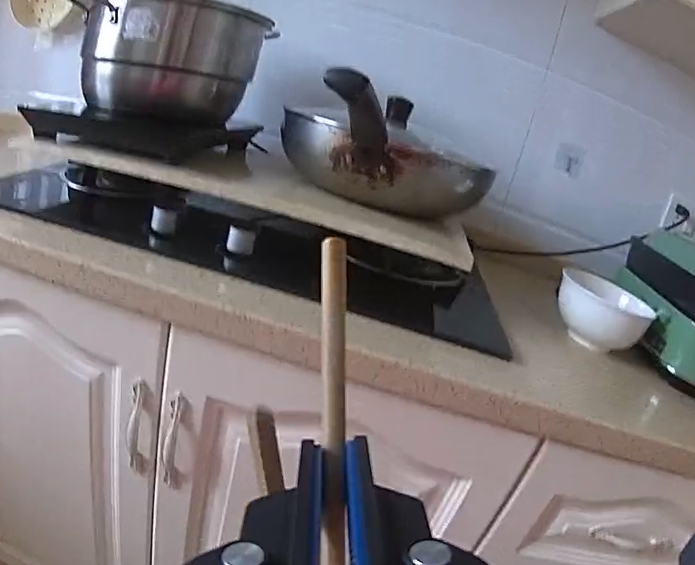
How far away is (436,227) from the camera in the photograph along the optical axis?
2.116 feet

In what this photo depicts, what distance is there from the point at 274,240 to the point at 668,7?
0.69 m

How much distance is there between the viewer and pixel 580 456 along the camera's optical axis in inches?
18.66

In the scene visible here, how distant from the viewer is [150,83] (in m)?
0.61

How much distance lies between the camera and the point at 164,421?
528mm

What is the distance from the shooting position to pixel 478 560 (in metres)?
0.07

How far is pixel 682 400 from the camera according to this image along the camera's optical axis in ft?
1.88

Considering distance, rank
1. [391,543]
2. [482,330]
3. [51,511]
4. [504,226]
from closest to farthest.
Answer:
[391,543] < [482,330] < [51,511] < [504,226]

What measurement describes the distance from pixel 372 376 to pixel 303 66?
0.69 m

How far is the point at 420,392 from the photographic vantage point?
0.47 m

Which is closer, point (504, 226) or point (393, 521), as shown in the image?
point (393, 521)

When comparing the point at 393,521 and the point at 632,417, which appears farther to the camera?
the point at 632,417

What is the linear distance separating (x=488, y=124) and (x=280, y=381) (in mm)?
670

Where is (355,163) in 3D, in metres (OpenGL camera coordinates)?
(0.010, 0.137, -0.576)

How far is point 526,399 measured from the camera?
0.46m

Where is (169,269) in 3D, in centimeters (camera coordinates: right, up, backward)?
(-18.5, 1.6, -51.2)

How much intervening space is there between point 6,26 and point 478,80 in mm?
1118

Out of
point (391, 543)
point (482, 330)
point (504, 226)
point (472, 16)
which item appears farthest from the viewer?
point (504, 226)

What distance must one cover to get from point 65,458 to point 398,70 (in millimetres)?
857

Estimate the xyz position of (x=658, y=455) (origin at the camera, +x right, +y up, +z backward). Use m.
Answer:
(0.343, -0.180, -0.459)

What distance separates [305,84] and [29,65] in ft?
2.28

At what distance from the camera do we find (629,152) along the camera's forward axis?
2.902 ft

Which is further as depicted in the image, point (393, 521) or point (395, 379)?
point (395, 379)
